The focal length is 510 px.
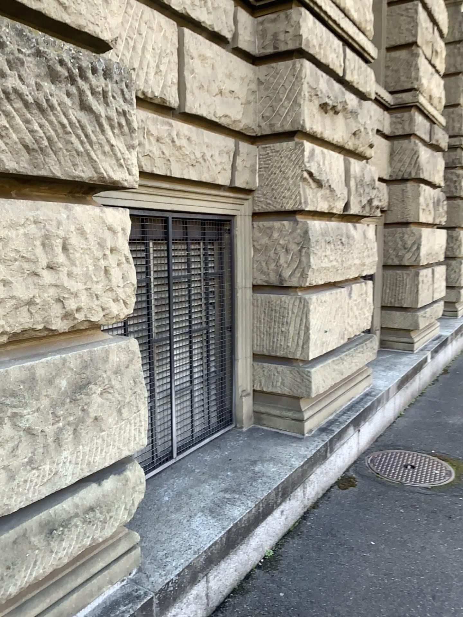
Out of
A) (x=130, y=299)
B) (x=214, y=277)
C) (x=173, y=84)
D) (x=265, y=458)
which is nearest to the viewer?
(x=130, y=299)

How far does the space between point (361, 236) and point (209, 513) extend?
2462mm

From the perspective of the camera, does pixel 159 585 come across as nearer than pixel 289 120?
Yes

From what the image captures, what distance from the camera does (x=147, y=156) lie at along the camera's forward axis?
2.47m

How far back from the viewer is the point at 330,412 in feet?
12.5

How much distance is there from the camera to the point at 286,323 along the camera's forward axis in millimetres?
3527

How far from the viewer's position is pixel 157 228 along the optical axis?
9.40 ft

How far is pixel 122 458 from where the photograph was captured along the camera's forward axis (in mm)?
1991

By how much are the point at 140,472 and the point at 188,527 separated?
57cm

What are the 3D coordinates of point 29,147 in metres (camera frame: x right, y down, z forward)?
(-0.60, -0.46, 1.52)

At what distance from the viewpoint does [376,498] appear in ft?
11.0

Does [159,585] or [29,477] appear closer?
[29,477]

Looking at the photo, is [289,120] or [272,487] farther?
[289,120]

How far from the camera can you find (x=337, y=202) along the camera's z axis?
3.78 meters

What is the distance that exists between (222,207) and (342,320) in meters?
1.39

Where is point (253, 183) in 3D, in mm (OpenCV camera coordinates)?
(153, -799, 3455)

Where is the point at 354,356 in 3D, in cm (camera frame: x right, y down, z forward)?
(102, 45, 421)

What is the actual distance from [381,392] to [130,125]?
3.46 metres

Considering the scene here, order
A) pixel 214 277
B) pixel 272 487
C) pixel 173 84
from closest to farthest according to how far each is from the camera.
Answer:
pixel 173 84
pixel 272 487
pixel 214 277

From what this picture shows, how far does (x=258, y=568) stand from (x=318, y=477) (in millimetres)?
831

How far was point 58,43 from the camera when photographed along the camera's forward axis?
159cm

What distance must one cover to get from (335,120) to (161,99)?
1653mm

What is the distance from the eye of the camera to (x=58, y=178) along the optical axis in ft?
5.51
